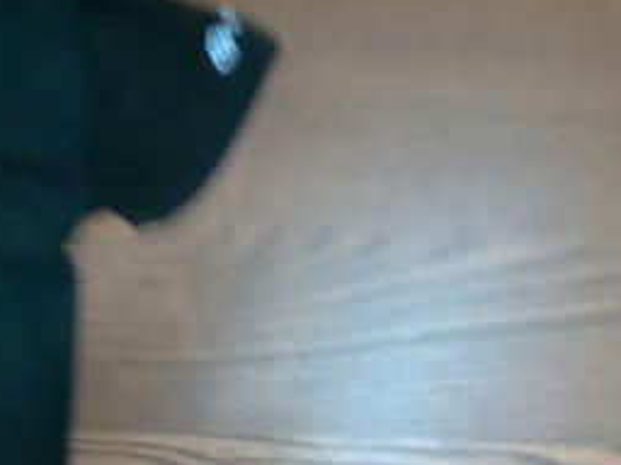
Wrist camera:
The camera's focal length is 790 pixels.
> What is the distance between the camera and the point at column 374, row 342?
0.458 meters.
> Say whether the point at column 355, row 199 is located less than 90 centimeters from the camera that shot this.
Yes.
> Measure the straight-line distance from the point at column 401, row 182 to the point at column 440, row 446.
0.157 meters.
